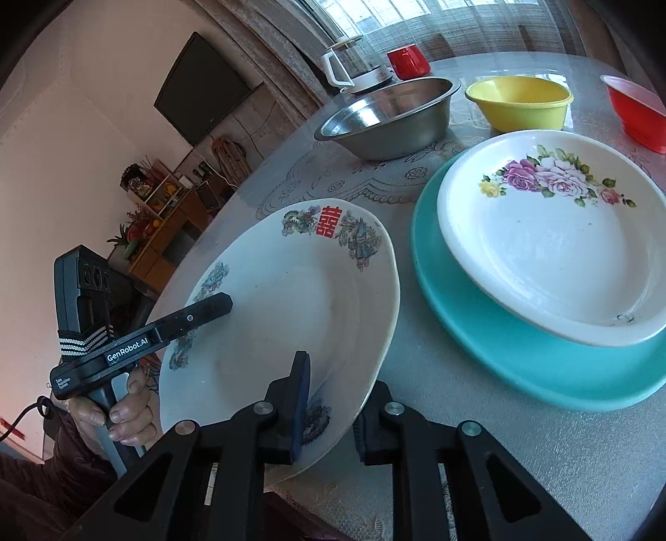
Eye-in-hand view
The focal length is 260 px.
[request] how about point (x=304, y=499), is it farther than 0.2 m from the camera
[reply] No.
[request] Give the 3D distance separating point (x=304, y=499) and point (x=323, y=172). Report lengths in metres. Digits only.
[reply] 0.331
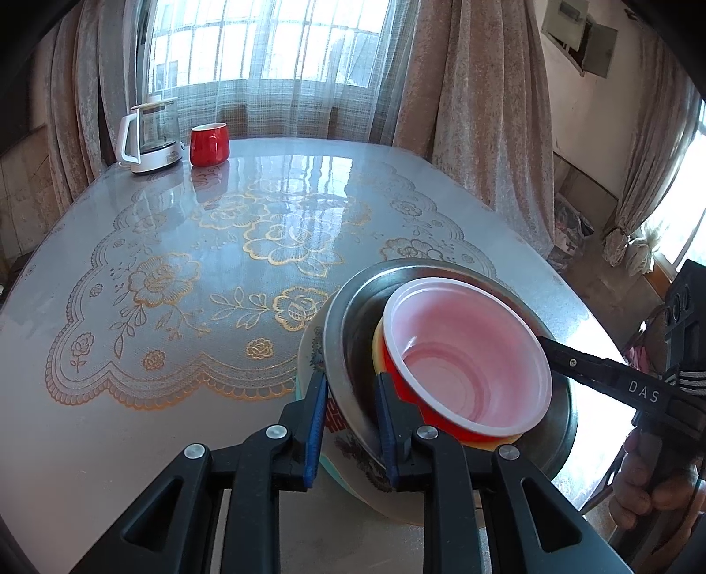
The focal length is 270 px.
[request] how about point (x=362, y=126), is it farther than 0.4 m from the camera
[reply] Yes.
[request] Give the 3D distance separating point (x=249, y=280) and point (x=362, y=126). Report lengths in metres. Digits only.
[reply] 0.985
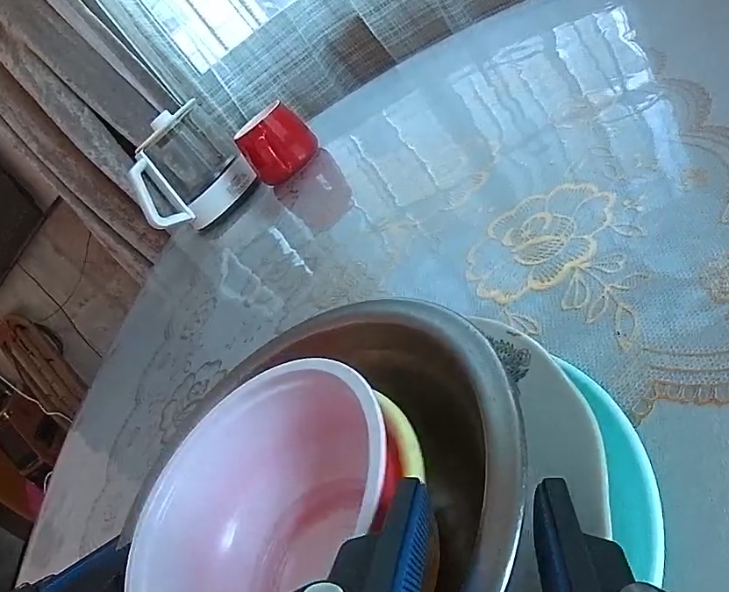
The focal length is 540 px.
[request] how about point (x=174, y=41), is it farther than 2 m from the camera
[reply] No.
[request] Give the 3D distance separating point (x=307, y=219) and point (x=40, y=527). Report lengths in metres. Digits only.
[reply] 0.470
